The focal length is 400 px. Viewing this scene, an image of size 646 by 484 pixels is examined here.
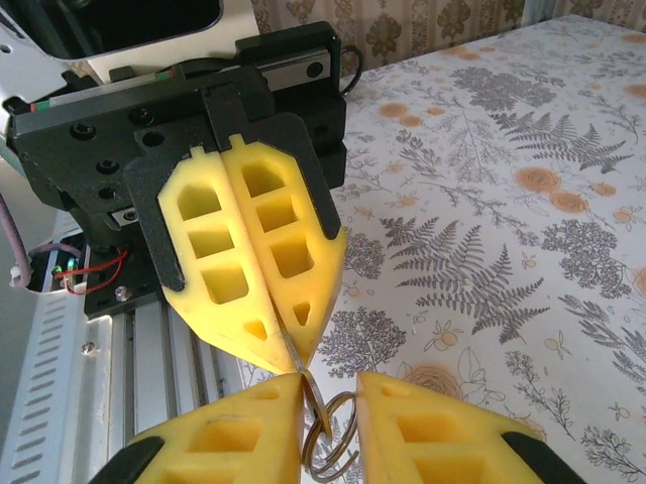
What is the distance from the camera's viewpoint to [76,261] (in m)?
0.390

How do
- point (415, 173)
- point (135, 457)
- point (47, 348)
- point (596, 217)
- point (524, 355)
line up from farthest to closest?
point (415, 173) → point (596, 217) → point (47, 348) → point (524, 355) → point (135, 457)

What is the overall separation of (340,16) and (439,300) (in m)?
0.548

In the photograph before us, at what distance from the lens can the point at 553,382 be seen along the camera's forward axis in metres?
0.246

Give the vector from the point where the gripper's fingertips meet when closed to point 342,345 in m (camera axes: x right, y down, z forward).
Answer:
(0.011, 0.039, 0.191)

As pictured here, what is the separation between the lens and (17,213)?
0.468 metres

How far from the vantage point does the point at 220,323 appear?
0.101 metres

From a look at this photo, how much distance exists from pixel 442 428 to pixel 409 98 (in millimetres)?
537

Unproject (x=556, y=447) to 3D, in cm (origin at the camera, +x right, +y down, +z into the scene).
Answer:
(13.1, 11.6, 22.0)

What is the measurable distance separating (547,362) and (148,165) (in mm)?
264

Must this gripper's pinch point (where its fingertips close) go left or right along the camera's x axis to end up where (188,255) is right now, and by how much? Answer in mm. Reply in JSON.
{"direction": "left", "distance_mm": 37}

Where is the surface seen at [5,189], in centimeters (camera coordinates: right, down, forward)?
(-41.9, -6.9, 50.9)

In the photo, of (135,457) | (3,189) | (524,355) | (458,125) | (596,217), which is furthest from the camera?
(3,189)

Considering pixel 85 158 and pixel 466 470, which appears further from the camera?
pixel 85 158

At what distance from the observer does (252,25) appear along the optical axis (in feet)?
0.415

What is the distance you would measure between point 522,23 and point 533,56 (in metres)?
0.244

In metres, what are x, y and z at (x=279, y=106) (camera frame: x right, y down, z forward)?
(-0.017, -0.050, 0.146)

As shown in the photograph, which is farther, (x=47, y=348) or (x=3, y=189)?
(x=3, y=189)

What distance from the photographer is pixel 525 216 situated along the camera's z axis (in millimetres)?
353

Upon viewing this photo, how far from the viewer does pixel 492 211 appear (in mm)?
363

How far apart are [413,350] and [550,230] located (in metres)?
0.170

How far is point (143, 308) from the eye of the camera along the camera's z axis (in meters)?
0.337

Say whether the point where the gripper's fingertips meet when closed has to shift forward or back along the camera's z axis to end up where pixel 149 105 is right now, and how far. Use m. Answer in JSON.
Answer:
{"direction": "forward", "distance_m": 0.019}

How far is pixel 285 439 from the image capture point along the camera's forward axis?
0.208 feet

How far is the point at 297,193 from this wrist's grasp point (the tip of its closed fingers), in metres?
0.053

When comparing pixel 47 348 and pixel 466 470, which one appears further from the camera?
pixel 47 348

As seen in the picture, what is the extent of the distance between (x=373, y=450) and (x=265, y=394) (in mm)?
26
